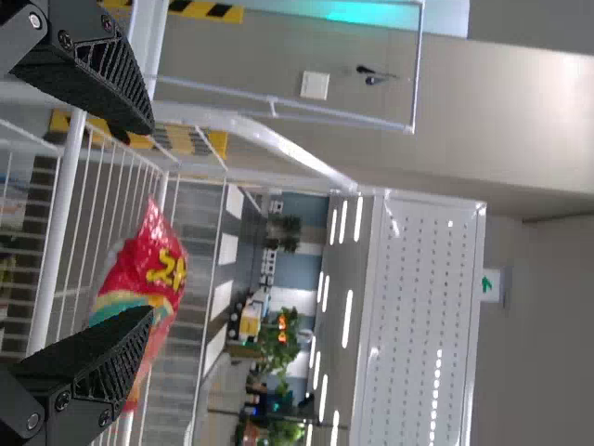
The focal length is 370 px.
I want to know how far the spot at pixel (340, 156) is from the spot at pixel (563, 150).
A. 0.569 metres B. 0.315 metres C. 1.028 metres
C. 1.028 metres
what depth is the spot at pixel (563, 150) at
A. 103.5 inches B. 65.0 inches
B. 65.0 inches
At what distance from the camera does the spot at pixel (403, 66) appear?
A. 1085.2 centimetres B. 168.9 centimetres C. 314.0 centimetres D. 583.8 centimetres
B. 168.9 centimetres
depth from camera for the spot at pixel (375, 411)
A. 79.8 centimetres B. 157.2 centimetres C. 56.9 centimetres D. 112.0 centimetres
C. 56.9 centimetres
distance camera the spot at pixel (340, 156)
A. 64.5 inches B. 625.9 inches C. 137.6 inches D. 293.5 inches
A. 64.5 inches
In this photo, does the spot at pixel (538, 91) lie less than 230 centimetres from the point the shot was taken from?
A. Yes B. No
A. Yes
